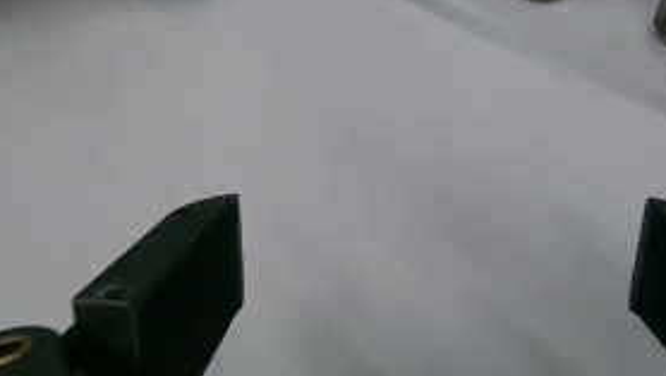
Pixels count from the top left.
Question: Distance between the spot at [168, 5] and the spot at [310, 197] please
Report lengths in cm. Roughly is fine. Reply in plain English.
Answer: The distance from the spot at [168, 5] to the spot at [310, 197] is 14 centimetres.

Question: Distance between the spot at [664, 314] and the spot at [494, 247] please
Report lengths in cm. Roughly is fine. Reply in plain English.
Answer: The distance from the spot at [664, 314] to the spot at [494, 247] is 6 centimetres.

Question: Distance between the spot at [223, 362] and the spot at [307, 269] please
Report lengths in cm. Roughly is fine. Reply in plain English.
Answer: The distance from the spot at [223, 362] to the spot at [307, 269] is 3 centimetres.

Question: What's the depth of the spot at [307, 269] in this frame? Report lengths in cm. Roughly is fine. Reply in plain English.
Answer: Along the camera's viewing axis, the spot at [307, 269] is 14 centimetres out.

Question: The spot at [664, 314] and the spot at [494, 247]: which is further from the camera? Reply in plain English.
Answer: Comparing how far the spot at [664, 314] and the spot at [494, 247] are from the camera, the farther is the spot at [494, 247].

